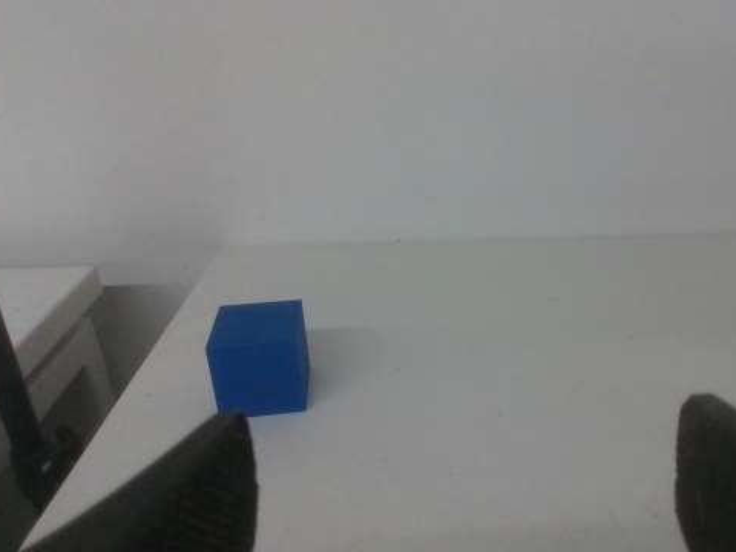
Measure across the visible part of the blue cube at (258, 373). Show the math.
Actual size ≈ 6.8 cm
Endpoints: (252, 304), (263, 414)
Size in pixels = √((263 - 252)² + (414 - 304)²) = 111 px
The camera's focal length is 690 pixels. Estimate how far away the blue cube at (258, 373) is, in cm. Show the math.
Depth = focal length × actual size / size in pixels = 690 × 6.8 / 111 = 42.3 cm
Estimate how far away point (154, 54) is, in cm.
58.2
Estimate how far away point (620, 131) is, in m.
0.610
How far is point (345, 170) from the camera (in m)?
0.627
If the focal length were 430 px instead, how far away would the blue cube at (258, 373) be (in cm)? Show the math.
Depth = focal length × actual size / size in pixels = 430 × 6.8 / 111 = 26.3 cm
